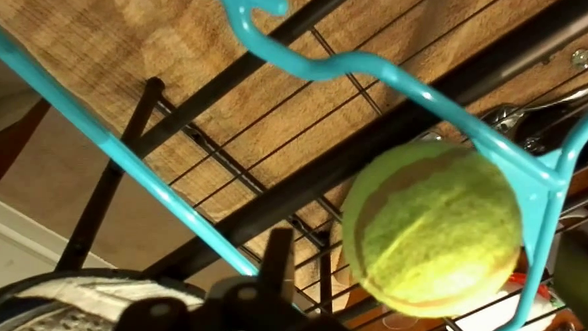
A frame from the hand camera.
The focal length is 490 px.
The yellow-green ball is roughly 5.9 cm across.
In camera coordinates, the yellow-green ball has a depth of 15.3 cm.
